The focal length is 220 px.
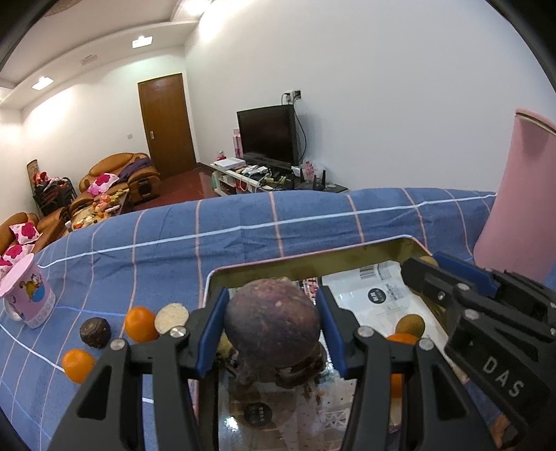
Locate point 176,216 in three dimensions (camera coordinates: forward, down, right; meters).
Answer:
(0.236, -0.011, -0.122)

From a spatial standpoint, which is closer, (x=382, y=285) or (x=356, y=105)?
(x=382, y=285)

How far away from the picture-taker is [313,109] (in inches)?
50.80

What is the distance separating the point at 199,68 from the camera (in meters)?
2.54

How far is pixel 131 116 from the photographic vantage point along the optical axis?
2846 millimetres

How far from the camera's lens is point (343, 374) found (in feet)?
0.20

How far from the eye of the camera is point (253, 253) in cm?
21.5

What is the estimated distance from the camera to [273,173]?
4.912ft

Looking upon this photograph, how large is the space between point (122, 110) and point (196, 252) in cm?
424.9

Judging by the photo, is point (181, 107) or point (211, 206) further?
point (181, 107)

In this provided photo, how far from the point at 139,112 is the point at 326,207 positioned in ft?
13.99

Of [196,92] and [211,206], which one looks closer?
[211,206]

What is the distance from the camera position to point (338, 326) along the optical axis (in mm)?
78

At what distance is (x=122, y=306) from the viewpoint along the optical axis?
0.18 metres

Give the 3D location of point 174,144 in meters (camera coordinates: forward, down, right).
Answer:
(3.580, -1.591, -1.992)

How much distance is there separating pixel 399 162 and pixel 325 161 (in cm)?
55.8

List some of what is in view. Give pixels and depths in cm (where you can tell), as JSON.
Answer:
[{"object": "blue checked cloth", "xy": [243, 243], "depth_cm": 21.9}, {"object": "pink cartoon cup", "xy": [29, 293]}, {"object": "dark purple mangosteen", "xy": [273, 325], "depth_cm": 8.1}, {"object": "gold metal tray", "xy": [382, 250], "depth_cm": 19.6}, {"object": "pale round fruit", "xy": [172, 313], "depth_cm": 15.1}]

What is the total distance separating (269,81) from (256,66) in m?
0.28
